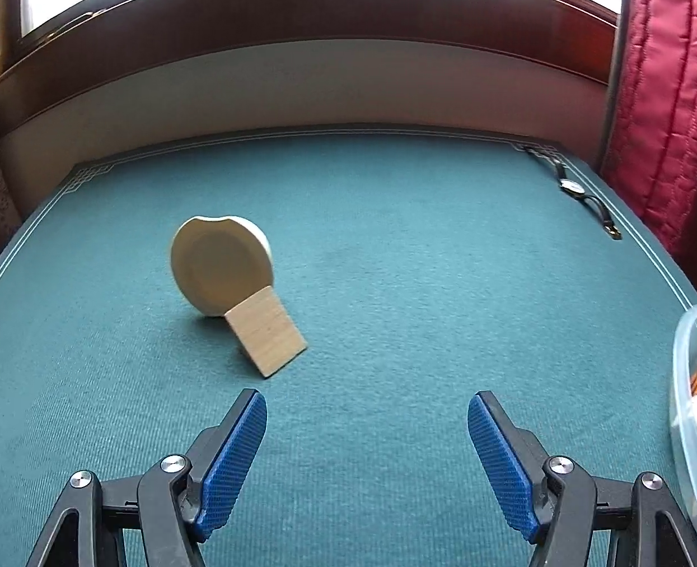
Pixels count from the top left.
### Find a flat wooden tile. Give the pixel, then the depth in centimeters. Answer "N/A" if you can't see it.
x=266, y=337, 17 cm

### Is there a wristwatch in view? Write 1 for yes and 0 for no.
1

